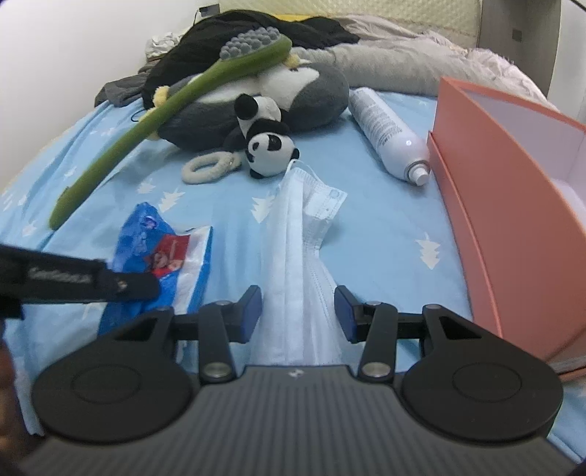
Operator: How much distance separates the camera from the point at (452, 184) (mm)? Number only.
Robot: 253
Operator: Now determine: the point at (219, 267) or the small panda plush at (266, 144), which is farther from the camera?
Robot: small panda plush at (266, 144)
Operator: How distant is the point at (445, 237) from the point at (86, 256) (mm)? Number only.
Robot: 380
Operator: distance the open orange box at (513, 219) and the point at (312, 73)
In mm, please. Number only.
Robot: 338
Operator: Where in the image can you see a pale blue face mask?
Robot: not in the image
